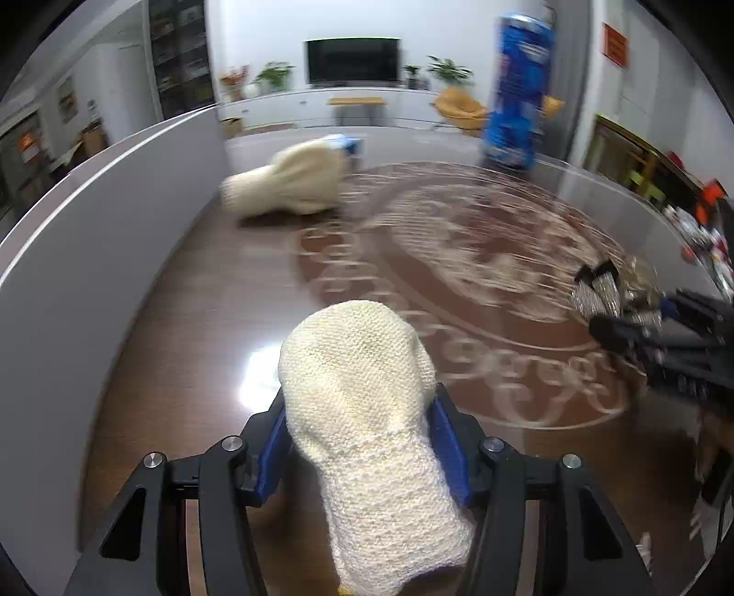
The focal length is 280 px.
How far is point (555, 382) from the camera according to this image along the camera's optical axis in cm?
13.1

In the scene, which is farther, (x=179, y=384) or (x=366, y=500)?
(x=179, y=384)

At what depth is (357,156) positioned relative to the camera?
33.9 centimetres

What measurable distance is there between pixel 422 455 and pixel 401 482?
12 millimetres

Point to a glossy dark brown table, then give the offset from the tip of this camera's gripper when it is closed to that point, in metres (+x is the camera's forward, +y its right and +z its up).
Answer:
(193, 321), offset (0.033, -0.110, 0.028)

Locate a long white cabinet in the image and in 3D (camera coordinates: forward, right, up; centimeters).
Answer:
(294,108), at (203.0, -59.4, 186.5)

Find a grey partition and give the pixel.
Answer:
(115, 220)

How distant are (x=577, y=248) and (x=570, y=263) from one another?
3.8 cm

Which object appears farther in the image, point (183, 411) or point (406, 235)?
point (406, 235)

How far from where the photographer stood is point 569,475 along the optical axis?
0.06 meters

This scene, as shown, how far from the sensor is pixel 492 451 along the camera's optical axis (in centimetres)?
7.1

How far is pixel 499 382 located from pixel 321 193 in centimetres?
19.9

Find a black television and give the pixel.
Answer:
(352, 61)

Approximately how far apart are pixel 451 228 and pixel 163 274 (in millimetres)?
250

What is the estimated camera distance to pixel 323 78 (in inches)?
76.11

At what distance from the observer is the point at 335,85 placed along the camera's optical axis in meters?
2.00

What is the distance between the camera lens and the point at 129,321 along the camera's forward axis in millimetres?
157

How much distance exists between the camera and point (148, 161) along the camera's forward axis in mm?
155

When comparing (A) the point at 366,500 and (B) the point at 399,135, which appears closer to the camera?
(A) the point at 366,500

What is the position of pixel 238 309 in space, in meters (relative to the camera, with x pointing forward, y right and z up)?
(0.171, -0.078, 0.002)

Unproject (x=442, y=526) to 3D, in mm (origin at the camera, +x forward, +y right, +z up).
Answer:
(60, 24, -61)
